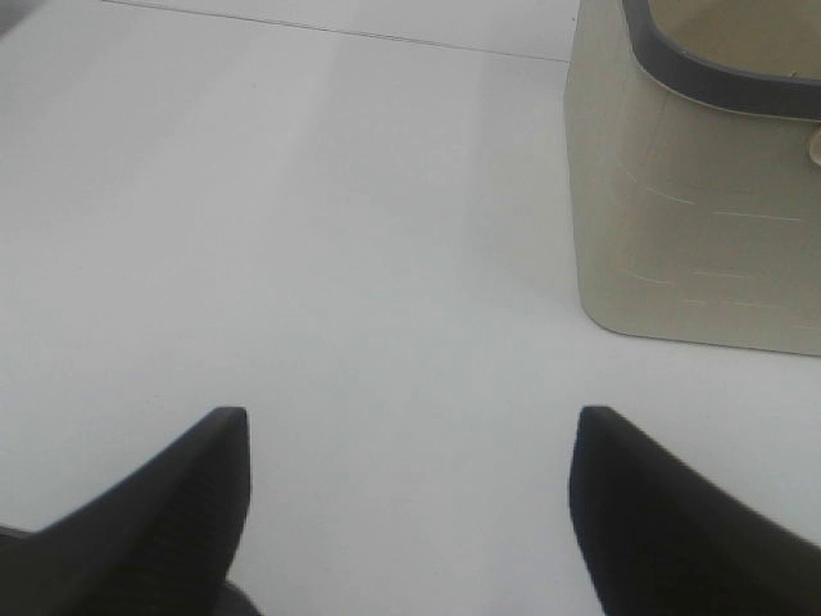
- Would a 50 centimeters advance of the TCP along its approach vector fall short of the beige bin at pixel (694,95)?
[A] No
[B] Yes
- A
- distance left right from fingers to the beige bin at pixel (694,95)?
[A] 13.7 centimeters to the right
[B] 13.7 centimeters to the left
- A
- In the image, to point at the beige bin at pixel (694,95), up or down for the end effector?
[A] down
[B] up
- B
